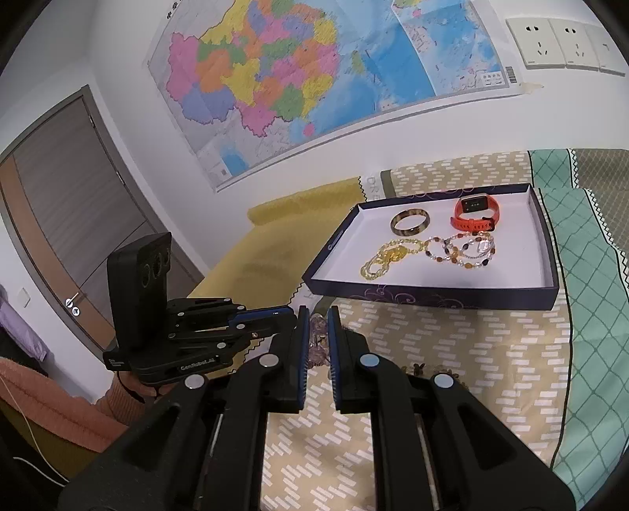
Q1. Camera-to-point at (157, 215) range? Answer in a sentence.
A1. The camera sees the point at (157, 215) at a depth of 1.295 m.

Q2. distance camera the point at (280, 317)
Answer in a sentence.
A2. Relative to the camera, the point at (280, 317) sits at a depth of 0.203 m.

Q3. Check if the point at (517, 318) is closer to camera than the point at (311, 110).
A3. Yes

Q4. Identify whichever of the point at (322, 157) and the point at (368, 339) lies farther from the camera. Answer in a sentence.
A4. Of the point at (322, 157) and the point at (368, 339), the one sitting further away is the point at (322, 157).

Q5. How much distance separates the camera from the point at (334, 257)? Answer in a sentence.
A5. The range from the camera to the point at (334, 257) is 0.364 m.

